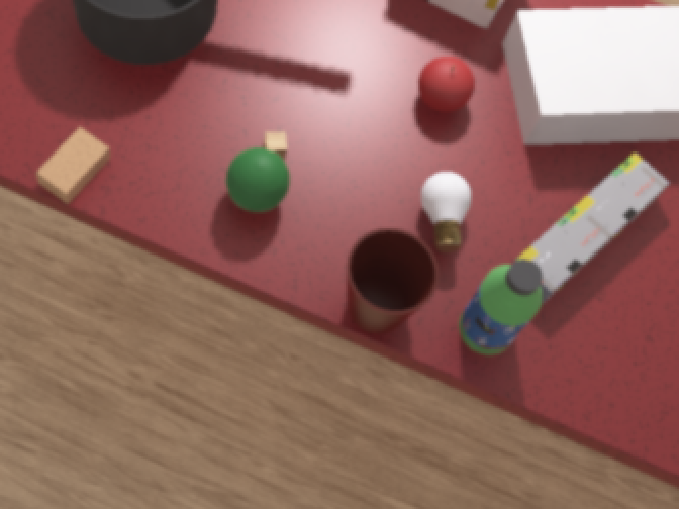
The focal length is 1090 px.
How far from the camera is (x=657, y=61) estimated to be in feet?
3.937

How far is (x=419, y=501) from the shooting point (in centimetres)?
174.0

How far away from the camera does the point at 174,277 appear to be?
1824mm

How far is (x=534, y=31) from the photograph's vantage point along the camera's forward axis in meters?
1.196

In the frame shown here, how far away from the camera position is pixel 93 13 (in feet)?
3.688

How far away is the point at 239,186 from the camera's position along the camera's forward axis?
109.5cm

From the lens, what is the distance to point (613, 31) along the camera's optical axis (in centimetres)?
120.9

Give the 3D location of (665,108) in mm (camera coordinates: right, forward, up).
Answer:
(341, 1178, 156)

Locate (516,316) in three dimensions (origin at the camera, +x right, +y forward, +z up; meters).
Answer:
(0.158, 1.022, -0.054)

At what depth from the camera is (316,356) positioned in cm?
180.6

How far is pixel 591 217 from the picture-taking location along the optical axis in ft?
3.778
